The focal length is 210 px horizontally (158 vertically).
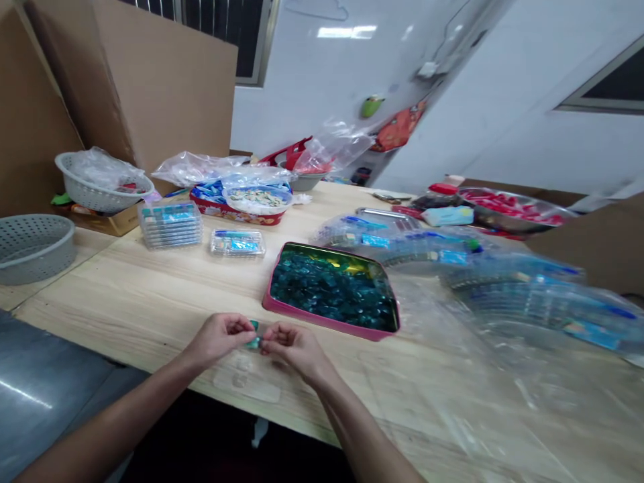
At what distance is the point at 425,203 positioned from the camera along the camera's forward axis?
1190 mm

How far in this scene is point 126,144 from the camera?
0.44 metres

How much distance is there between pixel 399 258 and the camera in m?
0.65

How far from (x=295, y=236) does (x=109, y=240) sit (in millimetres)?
564

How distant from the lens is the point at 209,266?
477mm

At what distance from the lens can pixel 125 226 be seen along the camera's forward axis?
1.441 feet

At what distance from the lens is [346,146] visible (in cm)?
100.4

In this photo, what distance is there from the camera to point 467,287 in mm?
701

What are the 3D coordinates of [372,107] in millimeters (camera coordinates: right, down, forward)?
(318, -1241, 1766)

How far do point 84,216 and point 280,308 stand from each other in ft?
2.02

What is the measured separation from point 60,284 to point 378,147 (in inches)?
80.27

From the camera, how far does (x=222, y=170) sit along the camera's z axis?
0.77 metres

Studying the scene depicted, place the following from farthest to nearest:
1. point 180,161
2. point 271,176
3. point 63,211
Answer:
point 271,176 → point 180,161 → point 63,211

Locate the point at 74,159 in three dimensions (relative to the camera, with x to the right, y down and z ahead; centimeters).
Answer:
(-52.0, -25.2, 29.0)

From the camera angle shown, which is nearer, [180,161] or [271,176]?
[180,161]

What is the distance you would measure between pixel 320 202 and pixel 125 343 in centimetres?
91.8

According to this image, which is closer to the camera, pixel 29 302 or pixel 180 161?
pixel 29 302

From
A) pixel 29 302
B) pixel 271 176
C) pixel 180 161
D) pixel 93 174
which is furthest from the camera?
pixel 271 176

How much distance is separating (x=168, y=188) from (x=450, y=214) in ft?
3.52

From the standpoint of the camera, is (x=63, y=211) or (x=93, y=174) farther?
(x=63, y=211)

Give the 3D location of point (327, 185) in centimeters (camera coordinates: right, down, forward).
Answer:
(2.0, -37.4, 118.1)

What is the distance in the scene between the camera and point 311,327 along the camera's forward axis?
45.2 cm

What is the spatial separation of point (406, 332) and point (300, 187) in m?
0.78
